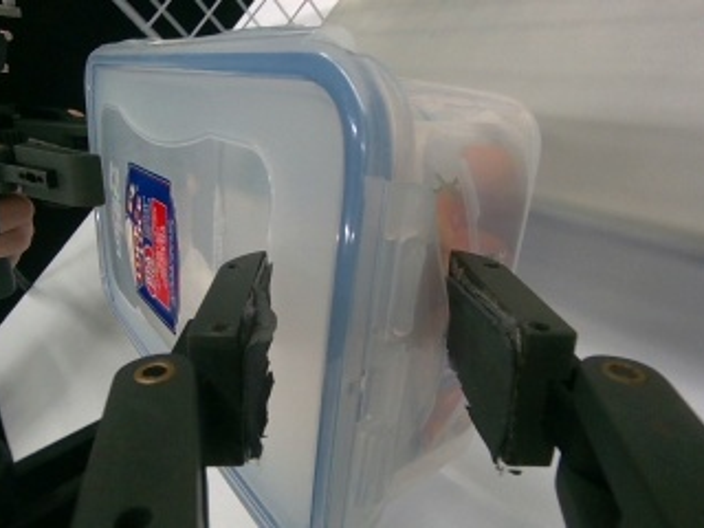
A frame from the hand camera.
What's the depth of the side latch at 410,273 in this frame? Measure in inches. The depth is 3.4 inches.
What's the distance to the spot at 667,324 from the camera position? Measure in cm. Roughly 17.1 centimeters.
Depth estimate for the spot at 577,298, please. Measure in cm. Looks like 19.2 centimeters.
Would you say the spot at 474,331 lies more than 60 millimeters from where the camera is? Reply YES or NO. YES.
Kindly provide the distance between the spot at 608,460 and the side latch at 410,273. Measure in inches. Roughly 1.6 inches in a straight line.
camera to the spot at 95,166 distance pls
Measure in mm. 208 millimeters or so.
